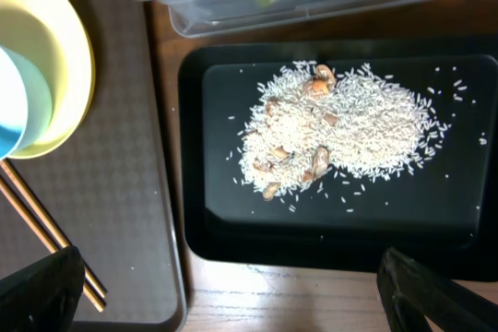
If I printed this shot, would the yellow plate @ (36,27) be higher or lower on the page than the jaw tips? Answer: higher
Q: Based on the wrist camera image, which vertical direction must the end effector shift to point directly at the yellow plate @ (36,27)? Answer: up
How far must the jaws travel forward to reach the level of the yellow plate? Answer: 256 millimeters
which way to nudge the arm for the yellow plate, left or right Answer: left
